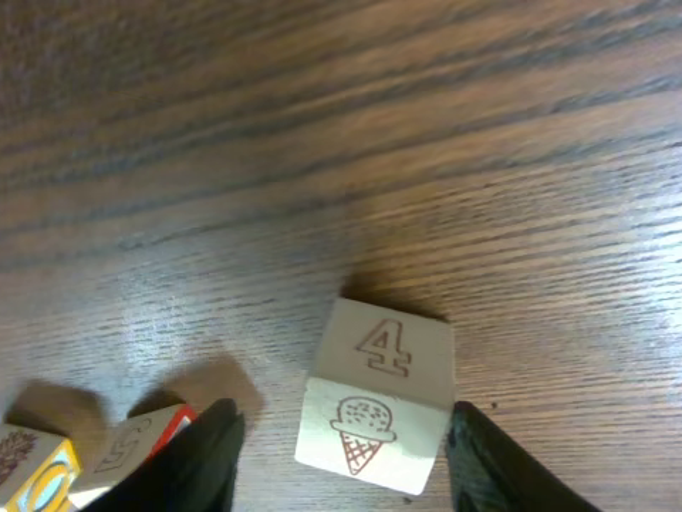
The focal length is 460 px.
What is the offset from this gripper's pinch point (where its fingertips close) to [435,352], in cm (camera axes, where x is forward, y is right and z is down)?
(1.1, 2.2, -1.3)

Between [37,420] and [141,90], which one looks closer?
[141,90]

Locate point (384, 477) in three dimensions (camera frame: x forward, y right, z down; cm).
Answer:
(10.1, 1.0, 4.8)

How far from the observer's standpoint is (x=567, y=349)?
115 millimetres

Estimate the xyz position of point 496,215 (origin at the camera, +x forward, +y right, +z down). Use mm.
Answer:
(103, 35, -9)

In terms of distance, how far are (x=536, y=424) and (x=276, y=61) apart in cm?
11.6

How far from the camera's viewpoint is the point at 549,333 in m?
0.114

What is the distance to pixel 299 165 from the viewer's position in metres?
0.107

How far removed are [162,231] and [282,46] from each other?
58 mm

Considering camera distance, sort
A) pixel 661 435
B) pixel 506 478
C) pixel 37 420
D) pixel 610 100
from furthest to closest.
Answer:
pixel 37 420 > pixel 661 435 > pixel 610 100 > pixel 506 478

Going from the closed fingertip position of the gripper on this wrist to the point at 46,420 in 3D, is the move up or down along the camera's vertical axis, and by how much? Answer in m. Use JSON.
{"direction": "down", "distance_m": 0.029}

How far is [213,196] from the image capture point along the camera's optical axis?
116 millimetres

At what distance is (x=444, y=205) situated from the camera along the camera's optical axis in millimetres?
104

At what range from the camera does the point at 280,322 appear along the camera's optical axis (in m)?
0.130

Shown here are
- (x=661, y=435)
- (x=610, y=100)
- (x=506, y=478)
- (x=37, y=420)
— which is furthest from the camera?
(x=37, y=420)

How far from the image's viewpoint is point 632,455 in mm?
127

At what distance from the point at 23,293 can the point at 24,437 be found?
65 millimetres

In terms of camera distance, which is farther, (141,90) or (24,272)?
(24,272)

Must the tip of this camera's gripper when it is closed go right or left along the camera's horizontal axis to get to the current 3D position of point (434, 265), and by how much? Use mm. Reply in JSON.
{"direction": "right", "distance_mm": 23}

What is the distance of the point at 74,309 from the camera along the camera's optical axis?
144 mm

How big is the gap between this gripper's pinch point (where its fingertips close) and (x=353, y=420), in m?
0.003

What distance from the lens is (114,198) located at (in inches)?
4.79

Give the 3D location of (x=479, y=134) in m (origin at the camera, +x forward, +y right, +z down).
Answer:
(0.096, 0.029, -0.025)

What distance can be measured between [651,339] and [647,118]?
53 millimetres

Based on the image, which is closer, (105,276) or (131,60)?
(131,60)

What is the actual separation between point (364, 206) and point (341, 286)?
23mm

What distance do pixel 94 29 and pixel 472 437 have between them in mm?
115
